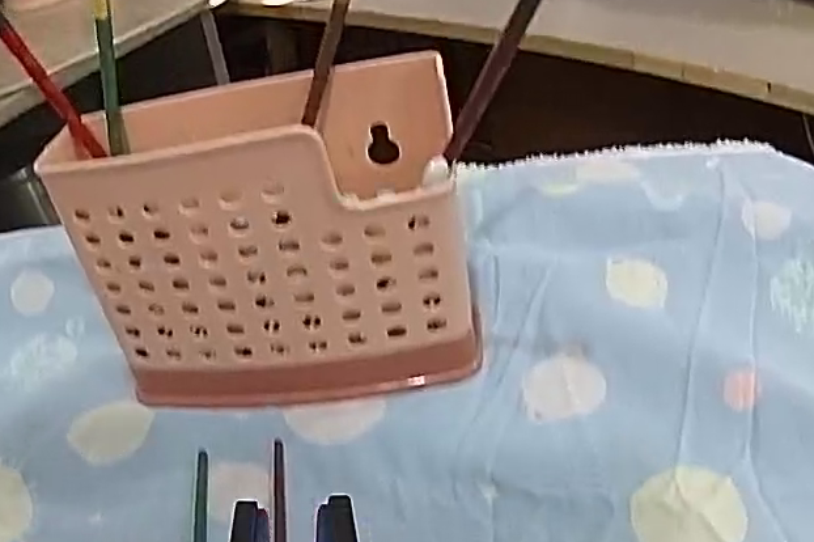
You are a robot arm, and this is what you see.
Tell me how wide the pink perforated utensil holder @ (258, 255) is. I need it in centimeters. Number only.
17.9
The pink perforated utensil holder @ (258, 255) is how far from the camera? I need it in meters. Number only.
0.360
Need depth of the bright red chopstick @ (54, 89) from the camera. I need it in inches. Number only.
15.1
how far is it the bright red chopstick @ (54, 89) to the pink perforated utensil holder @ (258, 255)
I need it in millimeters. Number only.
139
